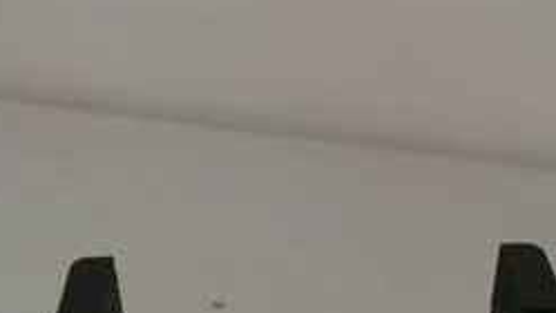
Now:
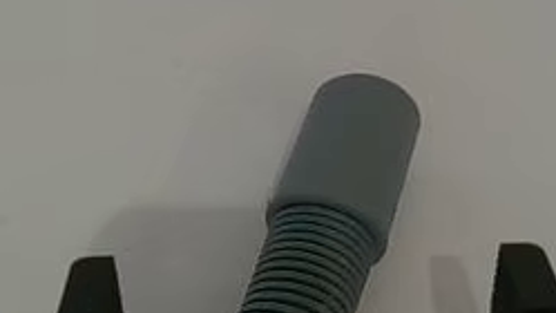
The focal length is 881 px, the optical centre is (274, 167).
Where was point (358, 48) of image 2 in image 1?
out of view
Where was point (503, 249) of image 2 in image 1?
on the gripper
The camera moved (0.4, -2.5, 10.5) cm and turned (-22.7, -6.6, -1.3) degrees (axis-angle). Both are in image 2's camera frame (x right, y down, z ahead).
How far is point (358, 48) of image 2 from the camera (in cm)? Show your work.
Same point in image 1: out of view, so can't triangulate
Depth ≈ 25.5 cm
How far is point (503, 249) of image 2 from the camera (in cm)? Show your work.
Same point in image 1: it moves with the camera, so can't triangulate
Depth ≈ 17.7 cm
